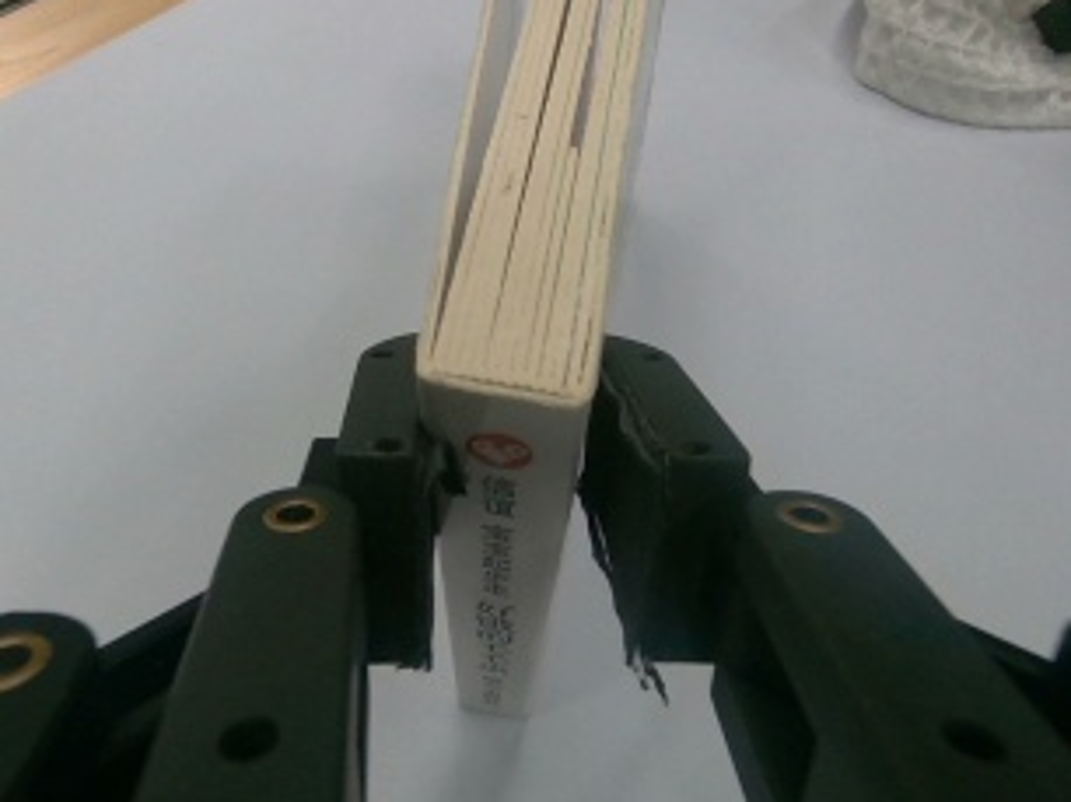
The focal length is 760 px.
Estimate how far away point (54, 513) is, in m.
0.20
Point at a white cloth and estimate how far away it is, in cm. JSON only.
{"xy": [953, 54], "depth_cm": 28.7}
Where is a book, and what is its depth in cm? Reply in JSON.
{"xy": [561, 64], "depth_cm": 9.6}
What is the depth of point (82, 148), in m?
0.29
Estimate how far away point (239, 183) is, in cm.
27.6
